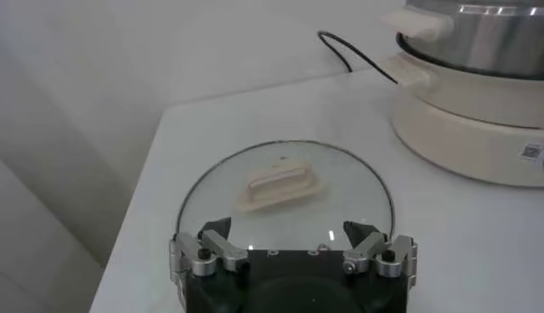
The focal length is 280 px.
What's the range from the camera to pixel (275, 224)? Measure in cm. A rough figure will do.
35 cm.
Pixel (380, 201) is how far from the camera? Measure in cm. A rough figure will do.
35 cm.
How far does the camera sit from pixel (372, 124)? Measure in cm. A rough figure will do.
49 cm.
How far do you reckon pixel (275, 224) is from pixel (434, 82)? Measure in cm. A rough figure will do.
25 cm.
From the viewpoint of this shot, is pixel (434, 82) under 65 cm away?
Yes.
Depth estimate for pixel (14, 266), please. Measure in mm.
501 mm.
